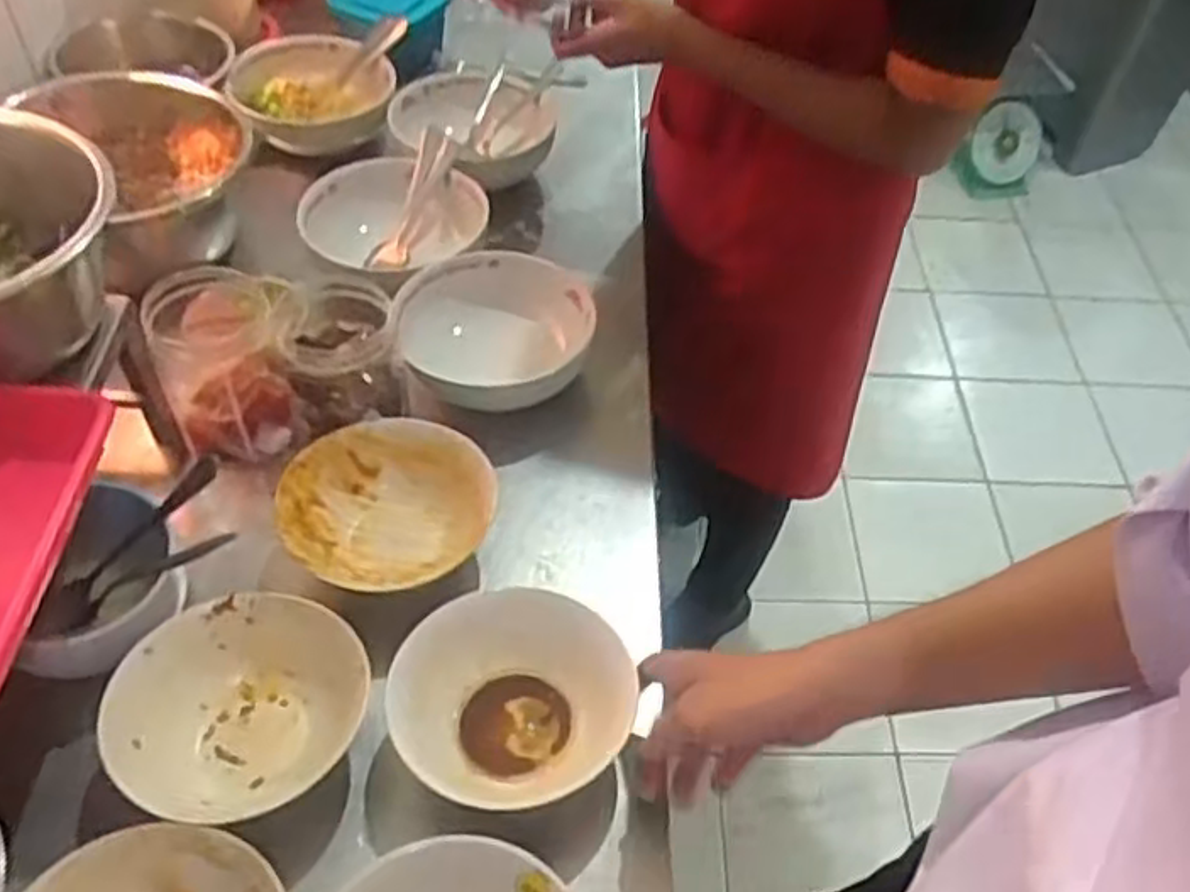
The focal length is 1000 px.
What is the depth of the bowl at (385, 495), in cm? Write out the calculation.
Endpoints: (273, 505), (497, 505)
Actual size ≈ 17.0 cm
Size in pixels = 497 − 273 = 224 px
Distance from the camera = focal length × actual size / size in pixels = 1000 × 17.0 / 224 = 75.9 cm
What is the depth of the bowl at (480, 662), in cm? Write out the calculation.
Endpoints: (383, 700), (638, 700)
Actual size ≈ 16.9 cm
Size in pixels = 638 − 383 = 255 px
Distance from the camera = focal length × actual size / size in pixels = 1000 × 16.9 / 255 = 66.3 cm
